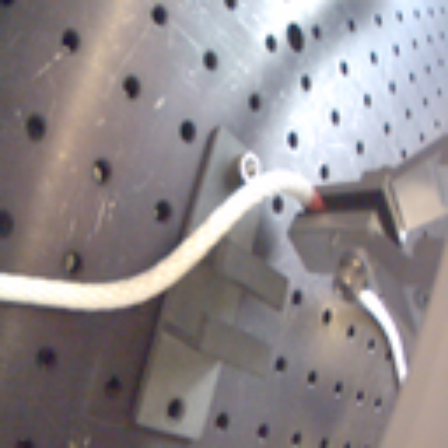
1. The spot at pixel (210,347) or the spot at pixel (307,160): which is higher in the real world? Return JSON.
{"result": "spot at pixel (210,347)"}
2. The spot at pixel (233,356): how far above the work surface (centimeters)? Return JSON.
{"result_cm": 2.8}
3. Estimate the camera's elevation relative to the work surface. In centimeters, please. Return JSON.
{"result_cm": 11.6}
